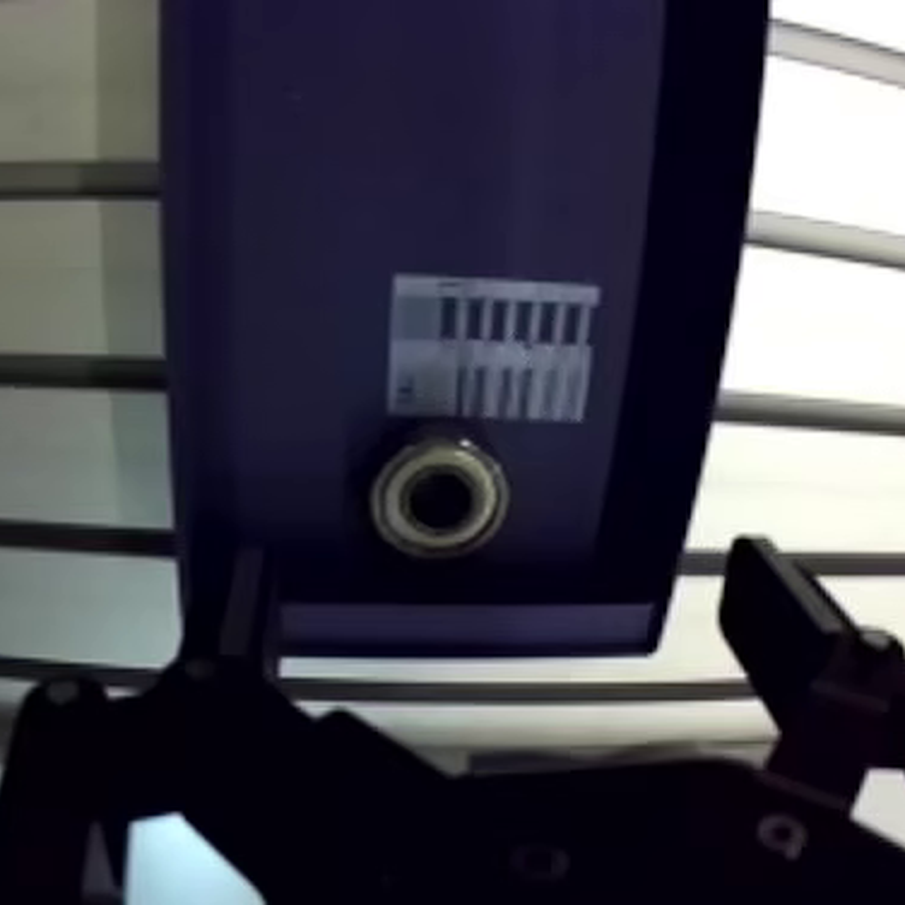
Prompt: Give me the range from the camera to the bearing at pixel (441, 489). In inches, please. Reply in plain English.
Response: Measured from the camera, the bearing at pixel (441, 489) is 9.1in away.

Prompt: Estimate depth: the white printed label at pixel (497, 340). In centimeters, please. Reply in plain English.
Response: Seen from the camera, the white printed label at pixel (497, 340) lies at a depth of 22.0cm.

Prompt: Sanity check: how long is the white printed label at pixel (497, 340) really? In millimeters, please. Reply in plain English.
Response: Tip to tip, the white printed label at pixel (497, 340) measures about 50mm.

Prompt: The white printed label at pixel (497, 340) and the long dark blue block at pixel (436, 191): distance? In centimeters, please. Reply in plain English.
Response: The white printed label at pixel (497, 340) and the long dark blue block at pixel (436, 191) are 3.9cm apart.

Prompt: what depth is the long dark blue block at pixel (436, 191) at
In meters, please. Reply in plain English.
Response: In camera coordinates, the long dark blue block at pixel (436, 191) has a depth of 0.204m.

